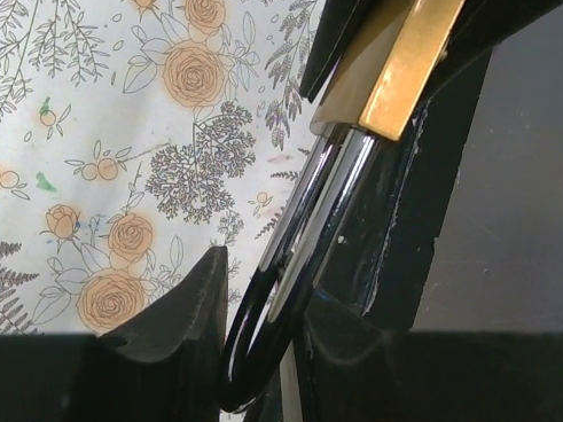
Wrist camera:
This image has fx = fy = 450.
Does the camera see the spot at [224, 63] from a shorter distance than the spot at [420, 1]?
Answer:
No
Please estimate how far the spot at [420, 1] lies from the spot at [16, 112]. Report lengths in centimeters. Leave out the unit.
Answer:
22.5
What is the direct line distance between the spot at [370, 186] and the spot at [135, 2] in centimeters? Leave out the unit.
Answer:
20.8
